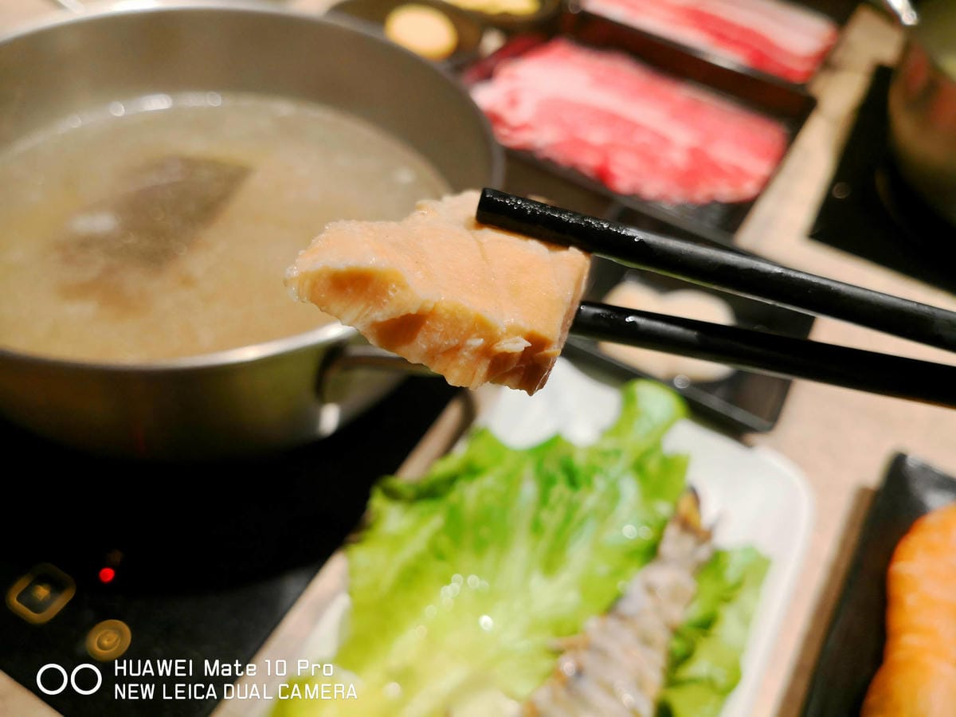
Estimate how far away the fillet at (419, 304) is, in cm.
15.0
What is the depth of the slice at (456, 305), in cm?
15.0
